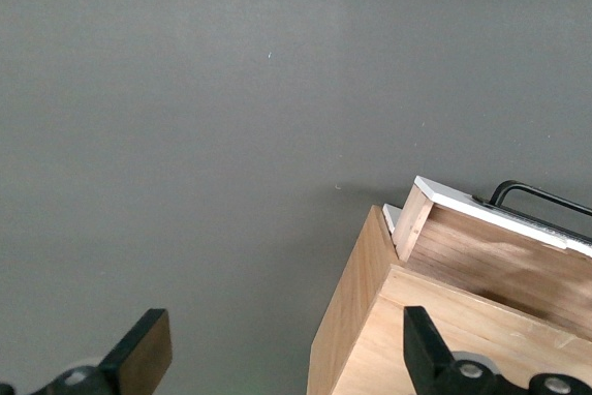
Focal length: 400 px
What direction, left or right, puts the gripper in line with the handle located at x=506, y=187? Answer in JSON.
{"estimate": "right"}

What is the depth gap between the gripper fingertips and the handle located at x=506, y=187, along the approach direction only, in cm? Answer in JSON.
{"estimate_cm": 24.2}

